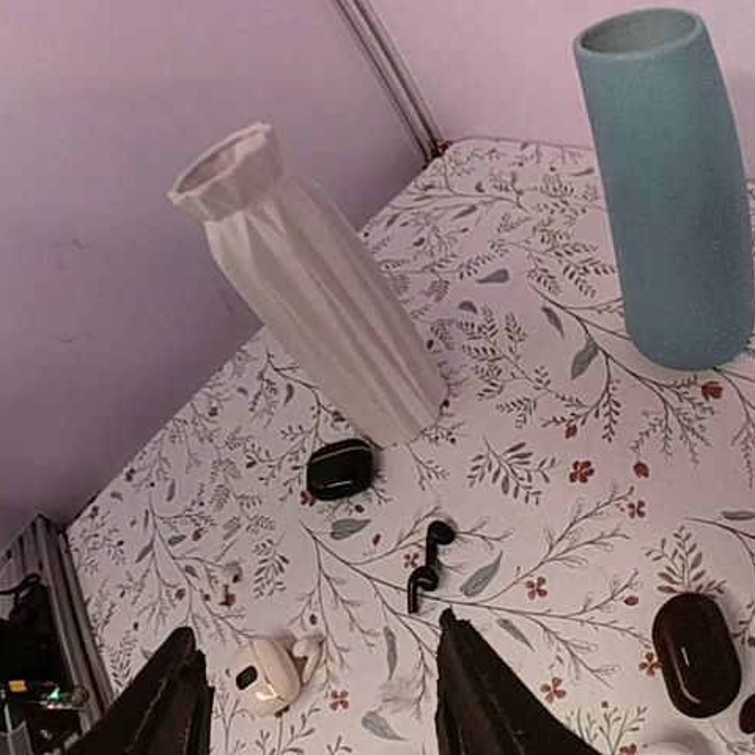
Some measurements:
**Which of the black earbuds at pixel (428, 562) or the white vase would come nearer the other if slid leftward in the camera's view? Format: JSON**
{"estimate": "the black earbuds"}

**To slide the black earbuds at pixel (428, 562) horizontally in the image until it touches the white vase, which way does the black earbuds at pixel (428, 562) move, left or right? Format: JSON**
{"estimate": "left"}

**After turning the picture upside down, would the black earbuds at pixel (428, 562) end up nearer the bottom edge than the white vase? Format: JSON**
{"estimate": "no"}

